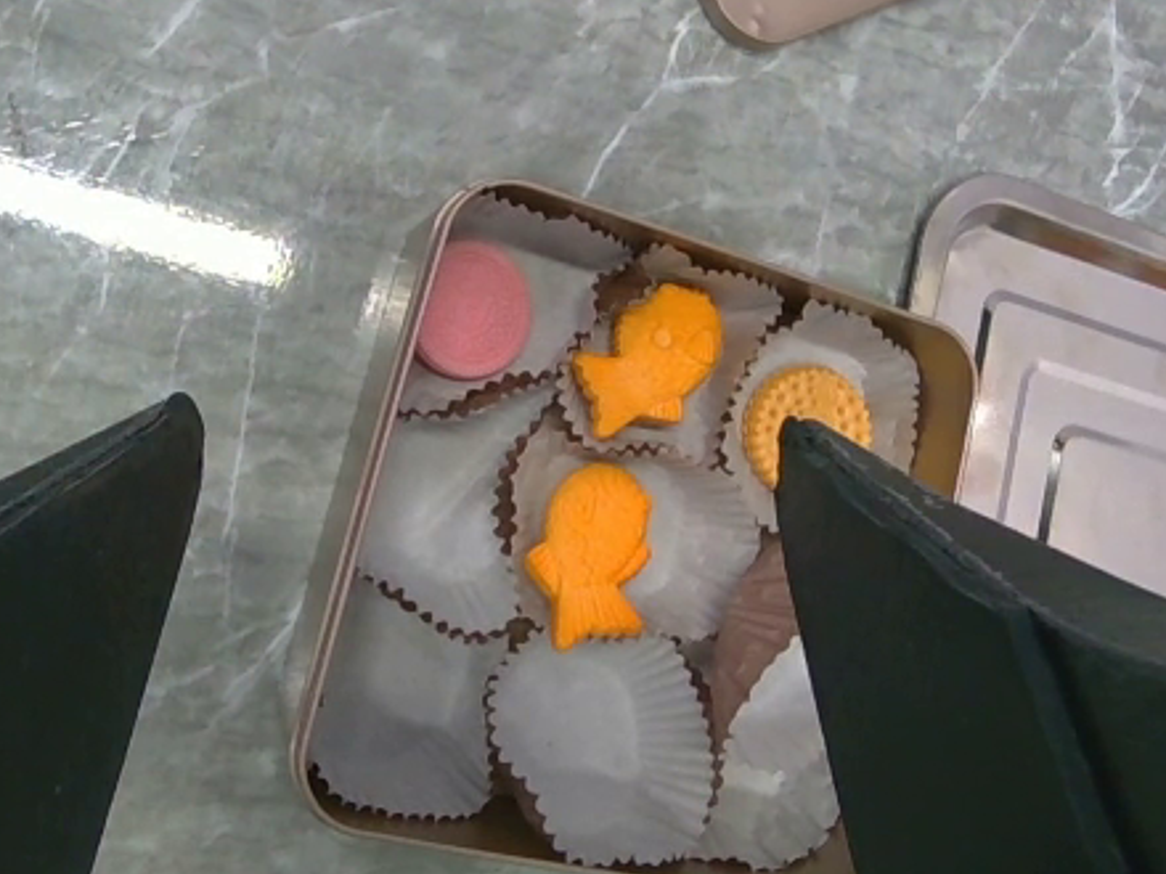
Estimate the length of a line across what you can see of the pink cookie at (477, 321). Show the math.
True span ≈ 4.5 cm
Opposite edges: (461, 380), (498, 248)
Span in pixels = sqrt((498 - 461)^2 + (380 - 248)^2) = 137 px
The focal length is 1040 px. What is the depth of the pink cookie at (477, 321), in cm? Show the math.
Depth = focal length * true span / span in pixels = 1040 * 4.5 / 137 = 34.2 cm
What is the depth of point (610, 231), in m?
0.324
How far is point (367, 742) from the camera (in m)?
0.319
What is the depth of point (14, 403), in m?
0.305
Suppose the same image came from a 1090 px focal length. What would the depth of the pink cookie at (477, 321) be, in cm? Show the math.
Depth = focal length * true span / span in pixels = 1090 * 4.5 / 137 = 35.8 cm
